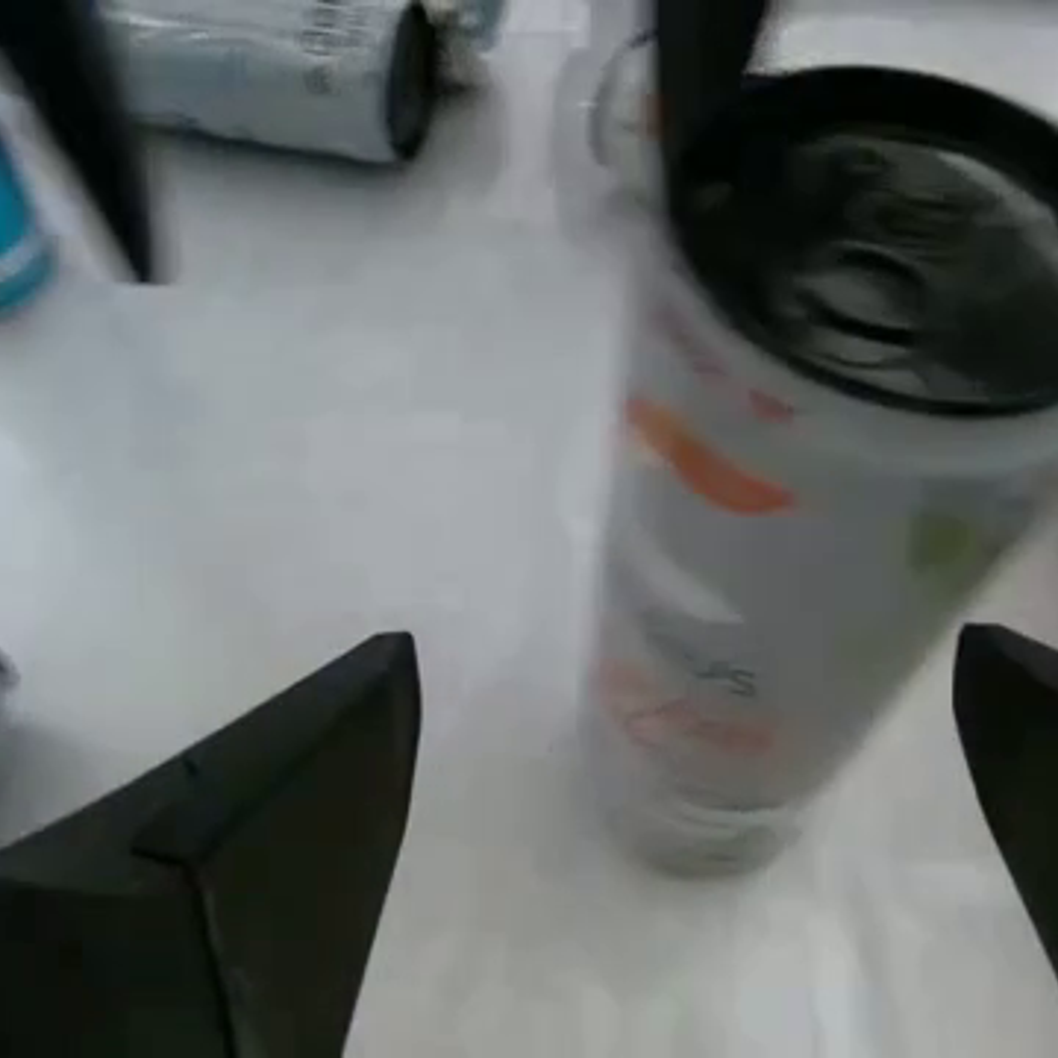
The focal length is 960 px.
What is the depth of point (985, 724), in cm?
9.9
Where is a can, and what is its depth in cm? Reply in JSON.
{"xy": [897, 268], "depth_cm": 9.8}
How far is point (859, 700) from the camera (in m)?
0.136
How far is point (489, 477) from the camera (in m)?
0.272
